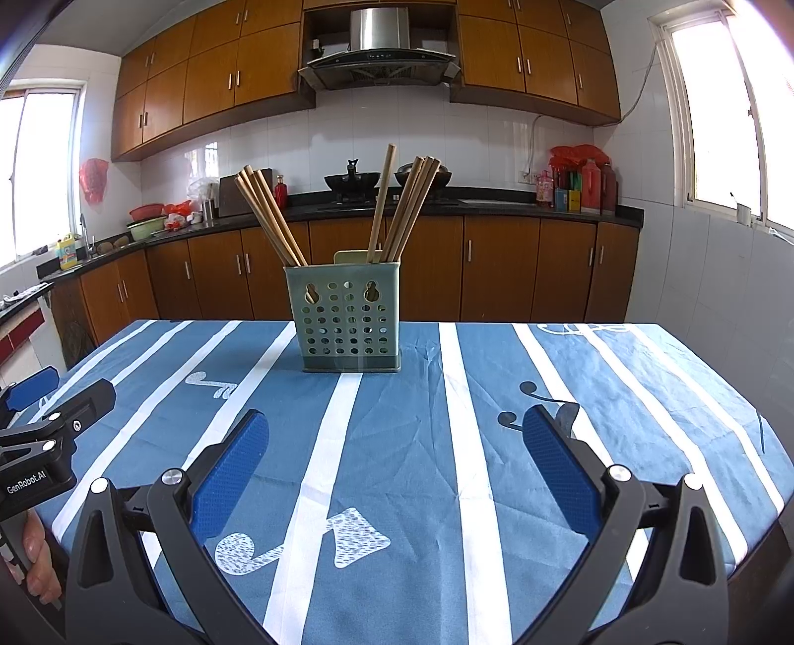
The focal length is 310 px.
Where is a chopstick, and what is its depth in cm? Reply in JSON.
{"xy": [420, 160], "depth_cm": 25.3}
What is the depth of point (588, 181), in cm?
146.1
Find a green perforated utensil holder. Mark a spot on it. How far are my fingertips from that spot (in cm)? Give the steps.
Where the fingertips would meet: at (399, 406), depth ~ 12.9 cm
Green perforated utensil holder: at (346, 303), depth ~ 35.0 cm
Ahead = object depth - fingertip depth = 35.0 - 12.9 = 22.1 cm
Right of the fingertips ~ -6.0 cm
Down from the fingertips ~ -5.8 cm
Straight-line distance = sqrt(ahead**2 + right**2 + down**2) = sqrt(22.1**2 + (-6.0)**2 + (-5.8)**2) = 23.6 cm
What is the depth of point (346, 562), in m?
0.164
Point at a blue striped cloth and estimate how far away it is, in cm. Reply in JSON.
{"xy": [390, 513], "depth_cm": 20.5}
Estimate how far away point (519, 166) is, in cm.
178.1
